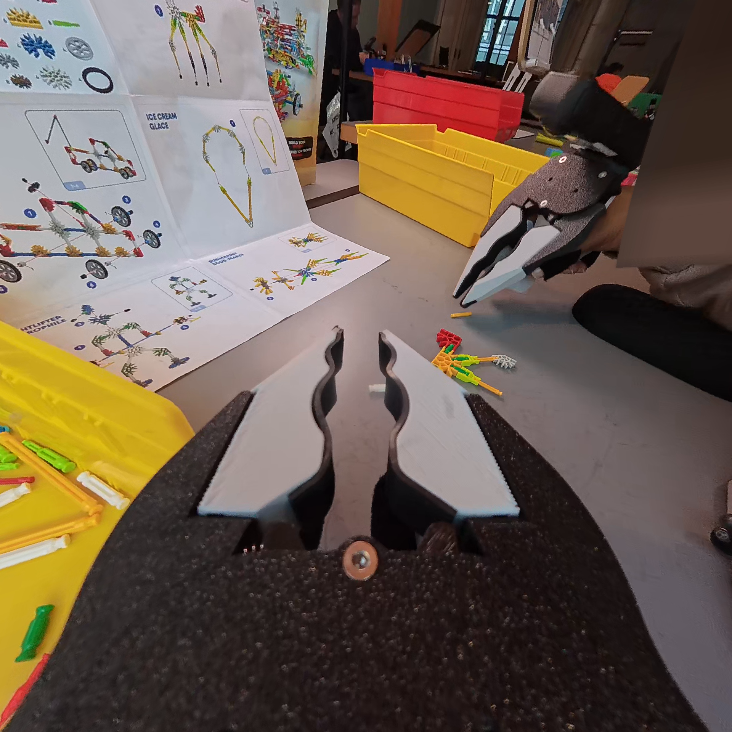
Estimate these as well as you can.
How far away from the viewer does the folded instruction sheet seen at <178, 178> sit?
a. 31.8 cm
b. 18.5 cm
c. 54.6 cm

a

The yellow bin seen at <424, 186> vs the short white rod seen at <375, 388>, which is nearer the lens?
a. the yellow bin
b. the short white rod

b

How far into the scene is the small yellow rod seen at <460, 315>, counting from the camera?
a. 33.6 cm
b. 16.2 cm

a

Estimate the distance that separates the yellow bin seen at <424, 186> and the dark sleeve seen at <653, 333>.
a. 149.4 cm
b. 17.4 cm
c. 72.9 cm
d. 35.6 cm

d

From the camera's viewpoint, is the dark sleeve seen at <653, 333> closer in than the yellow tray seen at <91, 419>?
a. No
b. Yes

a

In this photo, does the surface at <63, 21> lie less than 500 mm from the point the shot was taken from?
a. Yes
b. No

a

